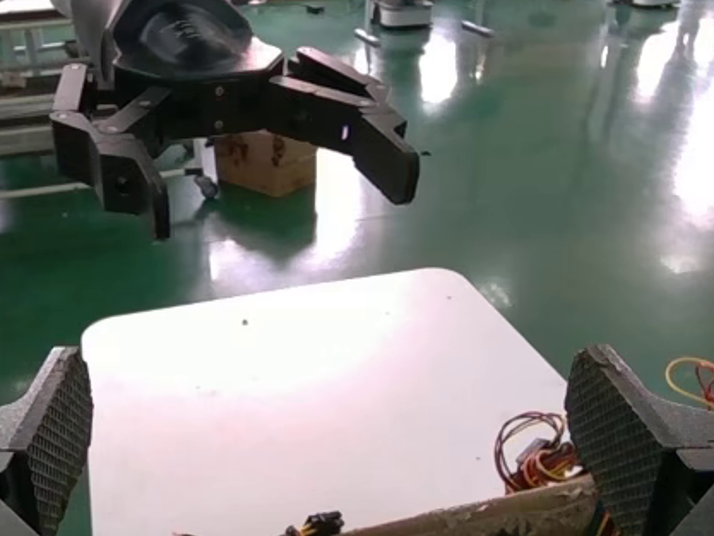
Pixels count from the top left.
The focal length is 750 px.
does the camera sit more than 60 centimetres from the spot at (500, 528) No.
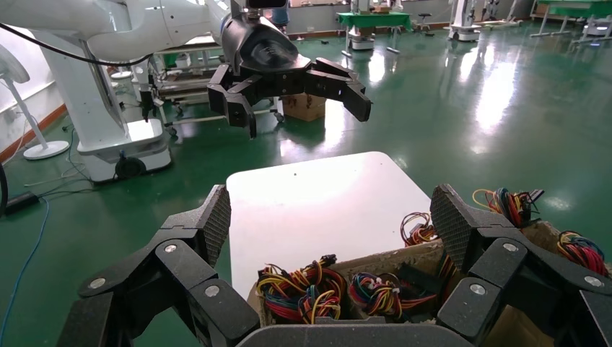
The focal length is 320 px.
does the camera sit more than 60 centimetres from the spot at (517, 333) No.
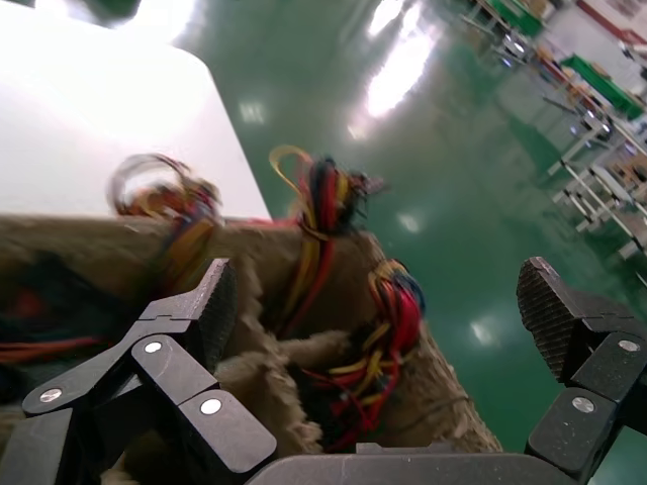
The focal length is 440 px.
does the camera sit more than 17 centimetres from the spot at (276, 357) Yes.
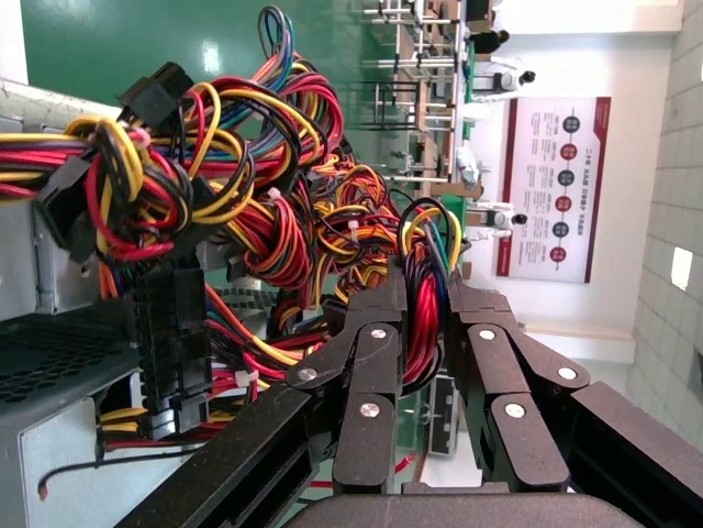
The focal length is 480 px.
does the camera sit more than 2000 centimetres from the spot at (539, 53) No.
